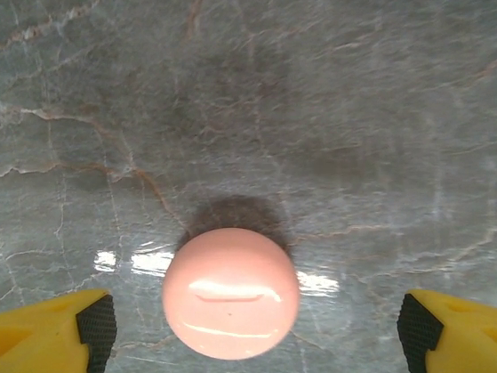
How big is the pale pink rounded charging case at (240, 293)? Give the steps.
Real size ~ 4.7 cm
Edge pixels: (163, 293), (299, 293)
Size in the image = 299 - 163 = 136 px
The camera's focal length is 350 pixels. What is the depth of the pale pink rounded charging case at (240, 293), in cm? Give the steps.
Depth = focal length * real size / size in the image = 350 * 4.7 / 136 = 12.1 cm
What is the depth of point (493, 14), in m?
0.12
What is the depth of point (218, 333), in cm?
12.0
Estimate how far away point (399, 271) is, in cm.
13.8
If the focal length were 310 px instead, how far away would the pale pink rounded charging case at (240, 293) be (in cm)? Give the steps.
Depth = focal length * real size / size in the image = 310 * 4.7 / 136 = 10.7 cm
